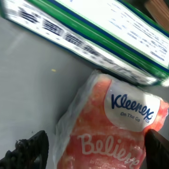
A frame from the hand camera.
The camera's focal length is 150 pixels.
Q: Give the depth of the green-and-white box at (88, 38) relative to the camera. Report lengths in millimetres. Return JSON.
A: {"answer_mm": 69}
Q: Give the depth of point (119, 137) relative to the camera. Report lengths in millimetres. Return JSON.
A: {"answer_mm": 80}
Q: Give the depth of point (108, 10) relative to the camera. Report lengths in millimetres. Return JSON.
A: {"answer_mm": 66}
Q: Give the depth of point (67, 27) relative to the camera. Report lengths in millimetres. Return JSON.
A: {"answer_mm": 68}
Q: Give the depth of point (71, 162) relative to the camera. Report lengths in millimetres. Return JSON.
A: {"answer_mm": 80}
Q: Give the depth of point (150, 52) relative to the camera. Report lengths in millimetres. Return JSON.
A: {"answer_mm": 73}
